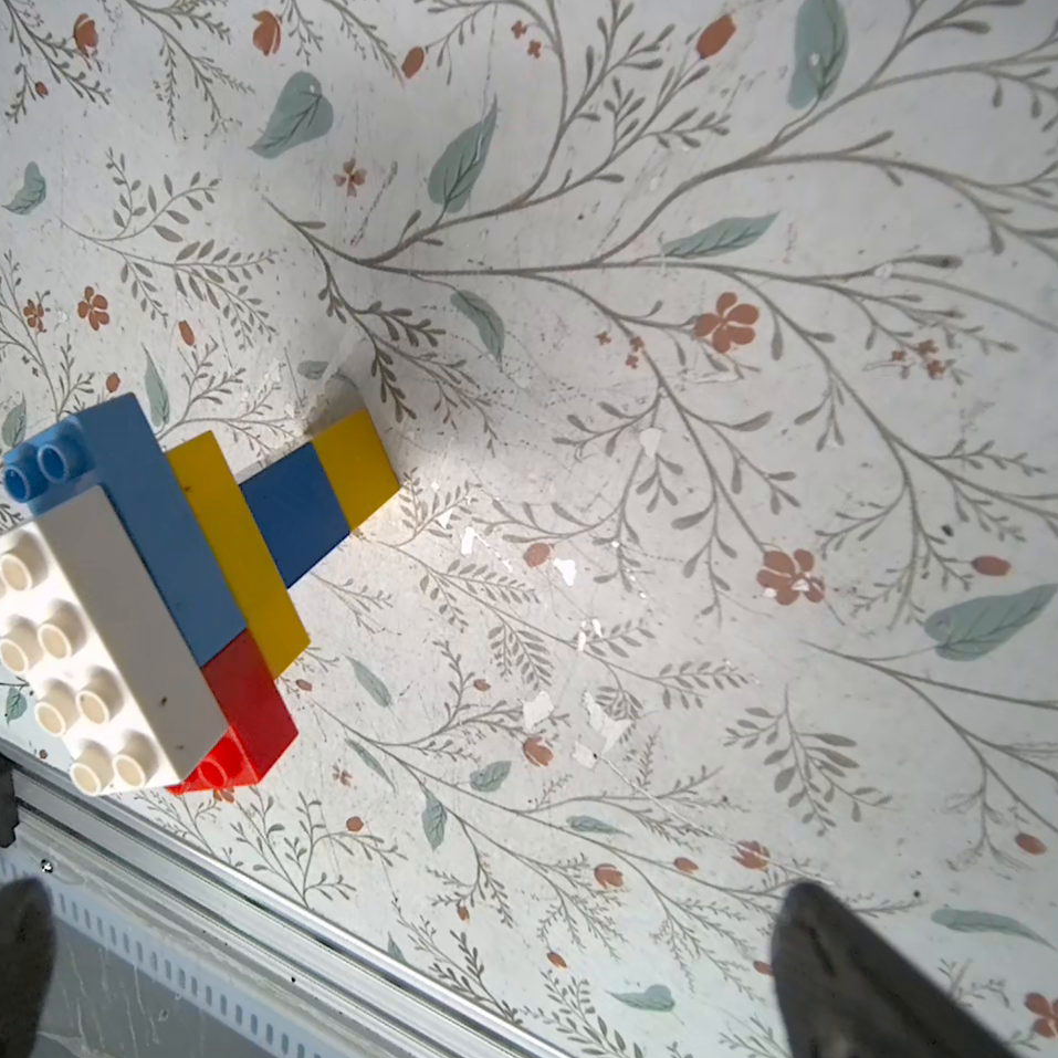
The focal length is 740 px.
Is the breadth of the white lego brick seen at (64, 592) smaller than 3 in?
yes
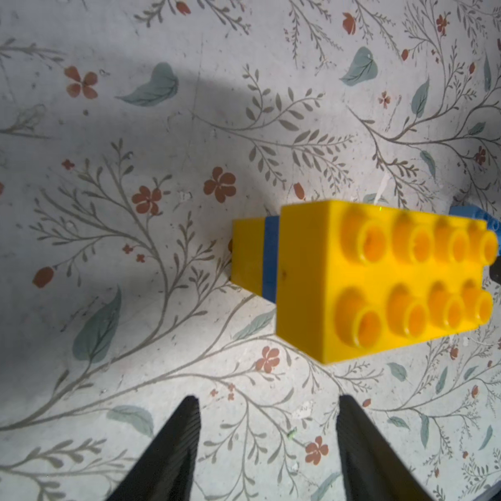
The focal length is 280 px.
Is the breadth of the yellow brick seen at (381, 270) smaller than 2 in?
yes
